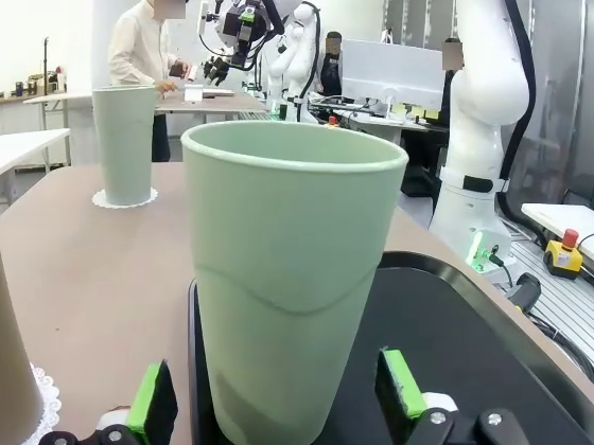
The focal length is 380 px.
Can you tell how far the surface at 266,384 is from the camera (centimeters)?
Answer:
15.2 centimeters
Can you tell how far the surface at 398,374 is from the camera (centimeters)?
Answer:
11.4 centimeters
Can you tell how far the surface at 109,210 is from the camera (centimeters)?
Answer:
46.8 centimeters
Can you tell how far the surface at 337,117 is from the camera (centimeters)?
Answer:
227.9 centimeters
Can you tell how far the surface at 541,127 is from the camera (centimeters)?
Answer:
278.4 centimeters
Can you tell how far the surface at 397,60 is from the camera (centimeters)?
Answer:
202.6 centimeters
